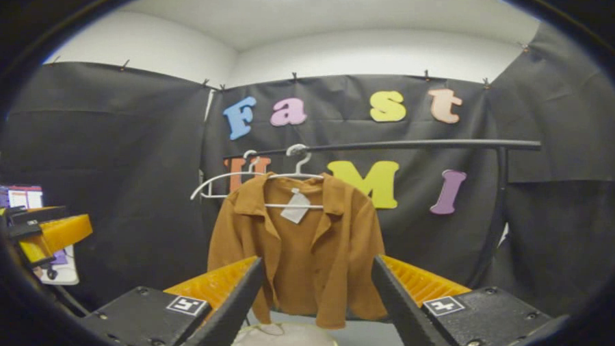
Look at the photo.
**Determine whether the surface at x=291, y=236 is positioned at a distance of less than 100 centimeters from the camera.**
yep

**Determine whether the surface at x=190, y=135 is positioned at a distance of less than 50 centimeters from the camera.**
nope

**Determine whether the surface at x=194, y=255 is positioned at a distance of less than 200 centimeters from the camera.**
yep

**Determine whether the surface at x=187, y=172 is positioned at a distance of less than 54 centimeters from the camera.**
nope

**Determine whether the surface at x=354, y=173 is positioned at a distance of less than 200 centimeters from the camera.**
yep

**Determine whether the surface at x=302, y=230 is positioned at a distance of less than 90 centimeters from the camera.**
yep

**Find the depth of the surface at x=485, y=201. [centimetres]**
75 centimeters

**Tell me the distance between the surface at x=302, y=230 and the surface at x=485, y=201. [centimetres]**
96 centimeters

